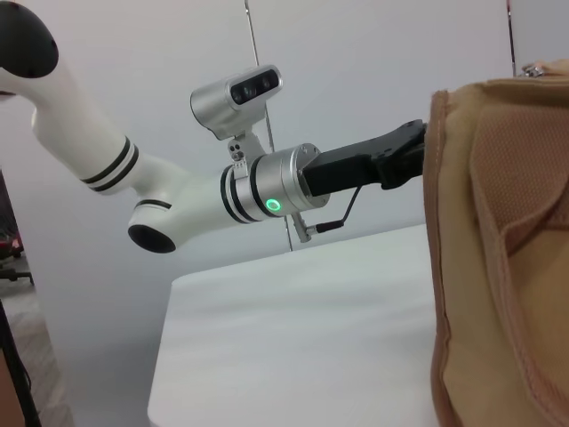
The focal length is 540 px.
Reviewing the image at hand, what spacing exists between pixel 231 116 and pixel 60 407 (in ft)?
5.982

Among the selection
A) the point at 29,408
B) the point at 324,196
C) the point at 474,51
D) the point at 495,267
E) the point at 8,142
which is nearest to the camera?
the point at 495,267

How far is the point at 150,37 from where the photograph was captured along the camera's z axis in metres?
0.784

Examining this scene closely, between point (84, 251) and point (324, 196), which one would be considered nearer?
point (324, 196)

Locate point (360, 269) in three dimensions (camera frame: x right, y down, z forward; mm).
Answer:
(91, 72, 703)

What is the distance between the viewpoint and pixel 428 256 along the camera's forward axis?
71.1 centimetres

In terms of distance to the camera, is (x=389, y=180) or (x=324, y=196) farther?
(x=324, y=196)

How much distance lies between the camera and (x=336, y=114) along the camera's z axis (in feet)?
2.763

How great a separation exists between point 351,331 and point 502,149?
11.41 inches

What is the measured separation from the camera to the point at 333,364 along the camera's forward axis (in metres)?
0.470

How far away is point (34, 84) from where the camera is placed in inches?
17.66

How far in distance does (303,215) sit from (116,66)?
35.6 centimetres

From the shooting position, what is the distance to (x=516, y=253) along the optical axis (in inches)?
11.17

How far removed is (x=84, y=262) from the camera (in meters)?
0.817

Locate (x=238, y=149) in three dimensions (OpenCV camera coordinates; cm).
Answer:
(-5.0, -6.3, 51.9)

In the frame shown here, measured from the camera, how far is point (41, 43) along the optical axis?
0.441 metres

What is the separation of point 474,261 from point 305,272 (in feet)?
1.464

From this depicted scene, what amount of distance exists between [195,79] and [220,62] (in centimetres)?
4.5

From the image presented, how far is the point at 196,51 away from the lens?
2.615 ft

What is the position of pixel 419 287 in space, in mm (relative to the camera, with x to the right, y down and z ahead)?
(146, 83, 611)

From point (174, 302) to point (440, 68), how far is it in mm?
540

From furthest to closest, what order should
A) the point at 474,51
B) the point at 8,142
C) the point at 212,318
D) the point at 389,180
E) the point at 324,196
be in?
the point at 474,51 → the point at 8,142 → the point at 212,318 → the point at 324,196 → the point at 389,180
